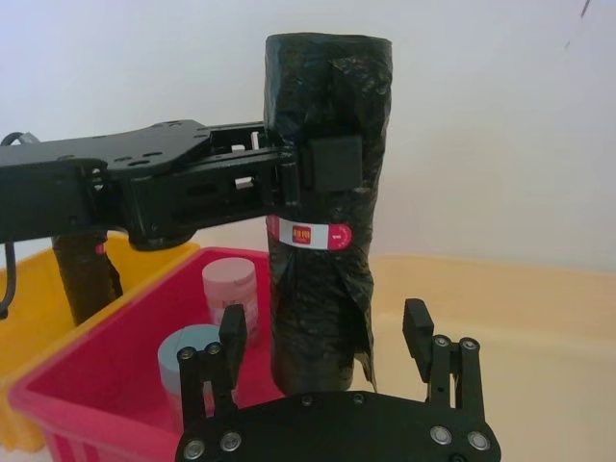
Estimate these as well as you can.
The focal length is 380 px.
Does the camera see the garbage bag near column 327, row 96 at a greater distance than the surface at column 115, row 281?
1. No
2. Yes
1.
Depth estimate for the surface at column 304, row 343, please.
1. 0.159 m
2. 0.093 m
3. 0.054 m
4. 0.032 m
1.
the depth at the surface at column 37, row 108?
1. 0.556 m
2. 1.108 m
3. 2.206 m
1.
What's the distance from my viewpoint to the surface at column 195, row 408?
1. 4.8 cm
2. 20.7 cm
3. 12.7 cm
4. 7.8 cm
3.
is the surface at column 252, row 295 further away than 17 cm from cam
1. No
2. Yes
2.
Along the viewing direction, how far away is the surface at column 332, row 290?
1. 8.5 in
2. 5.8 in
2.
